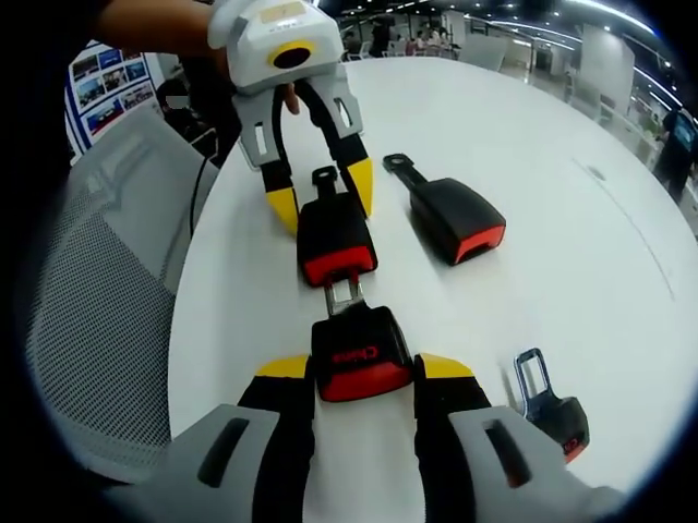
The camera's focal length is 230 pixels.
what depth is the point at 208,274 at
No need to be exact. Approx. 7 inches
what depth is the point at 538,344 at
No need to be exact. Approx. 4 inches
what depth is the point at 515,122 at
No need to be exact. Approx. 13 inches
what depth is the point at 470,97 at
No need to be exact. Approx. 17 inches
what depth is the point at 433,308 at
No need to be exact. Approx. 6 inches
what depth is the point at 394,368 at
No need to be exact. Approx. 4 inches
